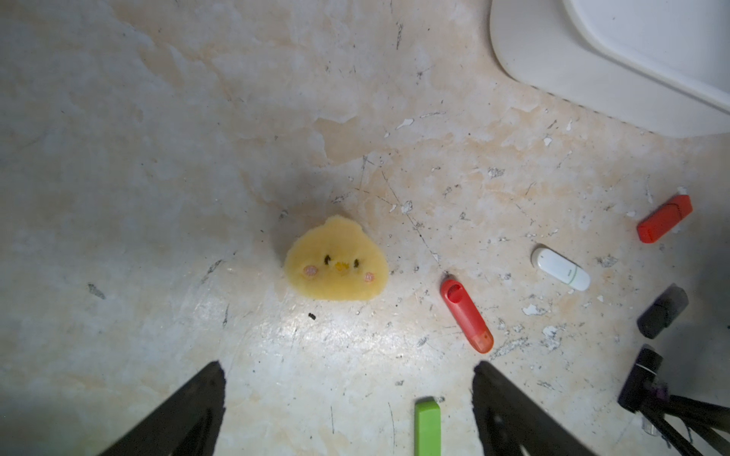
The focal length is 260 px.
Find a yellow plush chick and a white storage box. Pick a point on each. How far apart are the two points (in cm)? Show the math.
Yellow plush chick: pixel (335, 265), depth ~ 14.8 cm
White storage box: pixel (635, 59), depth ~ 13.4 cm
Offset in the image plane ~ 18.9 cm
Depth offset = 14.8 - 13.4 = 1.4 cm
Distance = sqrt(offset in the image plane**2 + depth offset**2) = sqrt(18.9**2 + 1.4**2) = 19.0 cm
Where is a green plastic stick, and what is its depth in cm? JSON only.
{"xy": [427, 409], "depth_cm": 19.5}
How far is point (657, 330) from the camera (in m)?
0.236
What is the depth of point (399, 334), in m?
0.191
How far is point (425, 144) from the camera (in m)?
0.184
